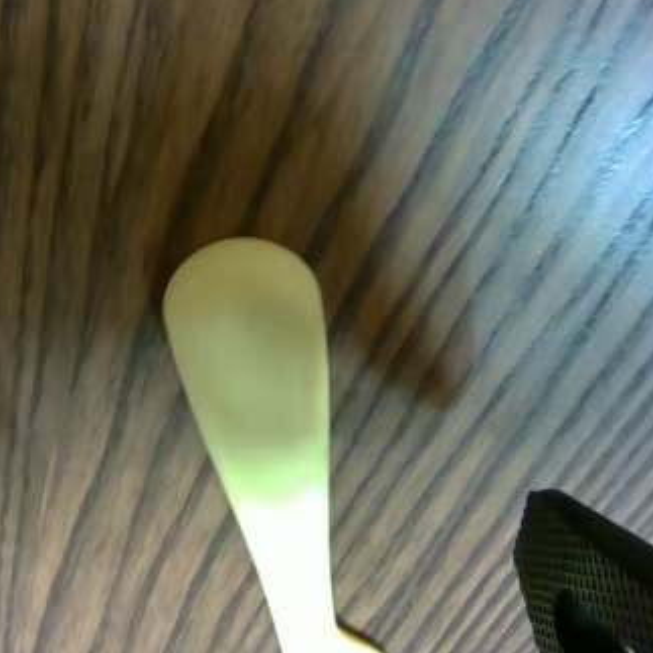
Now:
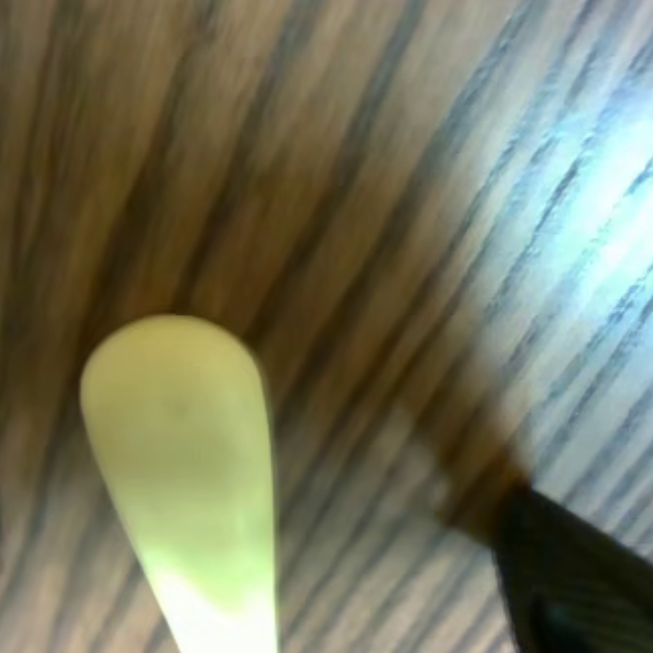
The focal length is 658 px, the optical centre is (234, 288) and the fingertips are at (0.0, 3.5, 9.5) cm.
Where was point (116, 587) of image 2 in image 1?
[186, 488]
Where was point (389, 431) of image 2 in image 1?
[427, 338]
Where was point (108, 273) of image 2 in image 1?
[183, 204]
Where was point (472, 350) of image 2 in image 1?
[501, 262]
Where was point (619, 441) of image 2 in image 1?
[632, 342]
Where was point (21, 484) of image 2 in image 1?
[104, 396]
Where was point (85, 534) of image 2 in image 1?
[160, 441]
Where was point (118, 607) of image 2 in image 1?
[188, 506]
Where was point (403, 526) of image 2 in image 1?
[438, 426]
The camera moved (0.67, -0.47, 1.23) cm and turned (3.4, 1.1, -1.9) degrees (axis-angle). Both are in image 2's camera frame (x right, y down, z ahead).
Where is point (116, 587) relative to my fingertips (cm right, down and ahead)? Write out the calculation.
In image 1: (186, 488)
Lens distortion: small
With the camera's turn undone = (186, 488) rotated by (-3.4, -1.1, 1.9) degrees = (165, 530)
Parallax in y = 530 − 587 = -57 px
Pixels from centre = 530 − 288 = 242 px
Depth = (focal length × move down − pixels from centre × move ahead) / parallax = (658 × (-0.47) − 242 × 1.23) / (-57) = (-309.26 − 297.66) / (-57) = -606.92 / (-57) = 10.6 cm
Right of the camera = (x − centre x) × depth / focal length = (116 − 234) × 10.6 / 658 = -1.9 cm
Down from the camera = (y − centre y) × depth / focal length = (587 − 288) × 10.6 / 658 = 4.8 cm
From the fingertips = (right, down, depth) − fingertips = (-1.9, 4.8, 10.6) − (0.0, 3.5, 9.5) = (-1.9, 1.3, 1.1) cm
Between the fingers? maybe
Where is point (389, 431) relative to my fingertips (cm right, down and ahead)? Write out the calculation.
In image 1: (427, 338)
Lens distortion: small
With the camera's turn undone = (427, 338) rotated by (-3.4, -1.1, 1.9) degrees = (412, 383)
Parallax in y = 383 − 431 = -48 px
Pixels from centre = 383 − 288 = 95 px
Depth = (focal length × move down − pixels from centre × move ahead) / parallax = (658 × (-0.47) − 95 × 1.23) / (-48) = (-309.26 − 116.85) / (-48) = -426.11 / (-48) = 8.9 cm
Right of the camera = (x − centre x) × depth / focal length = (389 − 234) × 8.9 / 658 = 2.1 cm
Down from the camera = (y − centre y) × depth / focal length = (431 − 288) × 8.9 / 658 = 1.9 cm
From the fingertips = (right, down, depth) − fingertips = (2.1, 1.9, 8.9) − (0.0, 3.5, 9.5) = (2.1, -1.6, -0.6) cm
Between the fingers? maybe
